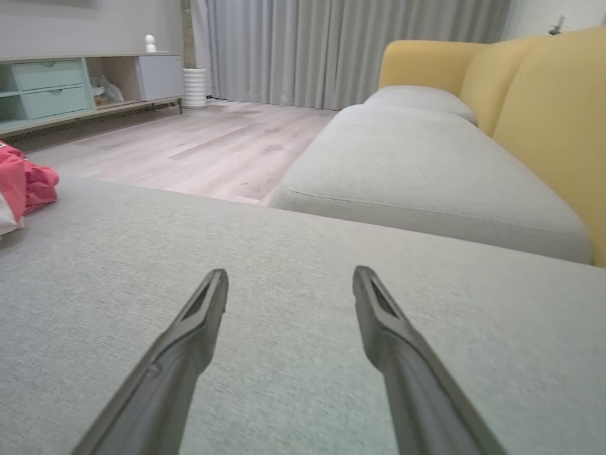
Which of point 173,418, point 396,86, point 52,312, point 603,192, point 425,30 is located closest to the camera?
point 173,418

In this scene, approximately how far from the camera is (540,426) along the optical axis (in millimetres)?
164

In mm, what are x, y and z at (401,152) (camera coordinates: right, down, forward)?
(215, -163, 709)

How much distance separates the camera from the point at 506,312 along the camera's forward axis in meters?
0.246

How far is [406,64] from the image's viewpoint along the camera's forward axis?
8.210ft

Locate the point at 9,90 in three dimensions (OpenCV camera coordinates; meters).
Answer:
(-1.605, -0.759, 1.624)

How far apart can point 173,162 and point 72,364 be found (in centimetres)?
171.4

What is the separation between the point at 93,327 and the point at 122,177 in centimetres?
150.1

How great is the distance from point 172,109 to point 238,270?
130.29 inches

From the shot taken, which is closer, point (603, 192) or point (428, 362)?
point (428, 362)

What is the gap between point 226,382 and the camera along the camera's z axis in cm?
17.1

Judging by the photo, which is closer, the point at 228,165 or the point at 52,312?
the point at 52,312

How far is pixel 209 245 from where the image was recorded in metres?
0.298

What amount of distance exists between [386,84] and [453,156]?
7.154 ft

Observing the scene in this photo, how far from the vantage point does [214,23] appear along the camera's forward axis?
138.44 inches

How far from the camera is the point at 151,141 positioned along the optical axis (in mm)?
2071

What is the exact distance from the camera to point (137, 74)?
7.773 feet
